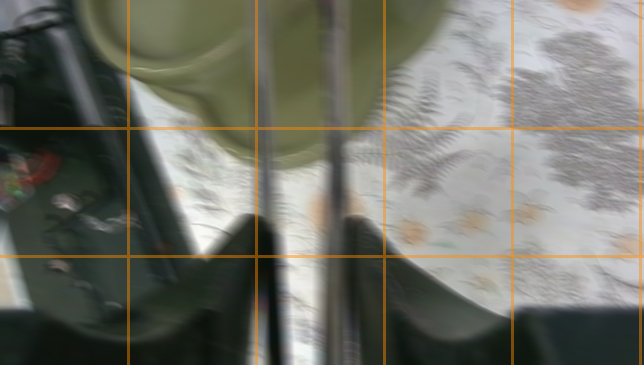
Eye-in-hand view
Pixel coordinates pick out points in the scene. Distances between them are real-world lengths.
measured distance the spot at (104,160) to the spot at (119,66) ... 18.1 centimeters
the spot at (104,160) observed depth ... 42.2 centimeters
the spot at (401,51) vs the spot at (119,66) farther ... the spot at (401,51)
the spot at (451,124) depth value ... 35.7 centimeters
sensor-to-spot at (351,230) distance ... 12.8 centimeters
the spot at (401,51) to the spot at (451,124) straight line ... 6.8 centimeters
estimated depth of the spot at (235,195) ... 38.6 centimeters
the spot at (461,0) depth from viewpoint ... 37.4 centimeters
